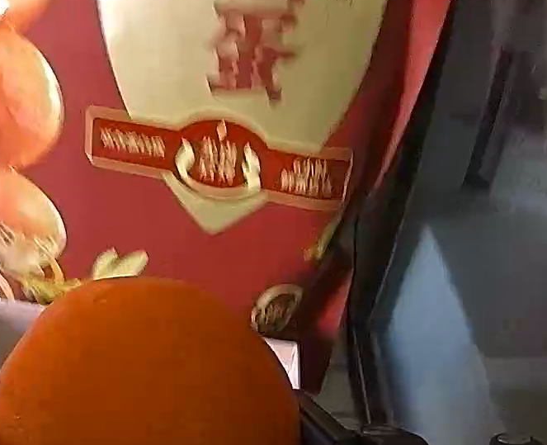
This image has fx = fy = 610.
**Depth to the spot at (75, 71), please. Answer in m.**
It's about 0.253 metres away.

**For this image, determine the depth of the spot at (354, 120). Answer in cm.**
Close to 25.8 centimetres.

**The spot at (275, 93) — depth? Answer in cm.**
25.0 centimetres or so.

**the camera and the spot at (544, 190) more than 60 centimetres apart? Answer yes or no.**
No

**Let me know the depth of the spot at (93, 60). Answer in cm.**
It's 25.0 centimetres away.

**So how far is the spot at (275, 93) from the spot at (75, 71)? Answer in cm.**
Around 8.8 centimetres, point to point.

